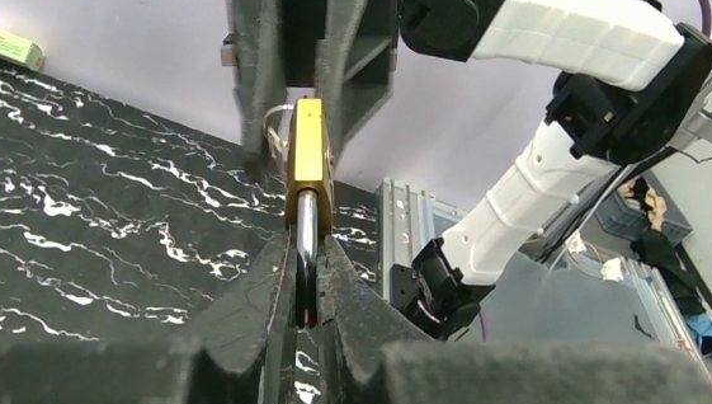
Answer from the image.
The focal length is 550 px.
**Which object, the spot at 603,22 or the spot at 222,95, has more distance to the camera? Reply in plain English.**
The spot at 222,95, I'd say.

**What's the z-distance of the spot at 631,10 from the camera? Reply in plain English.**
I'd estimate 0.410 m.

**The spot at 694,210 is how far from the camera? Reply in plain English.**
It's 2.847 m away.

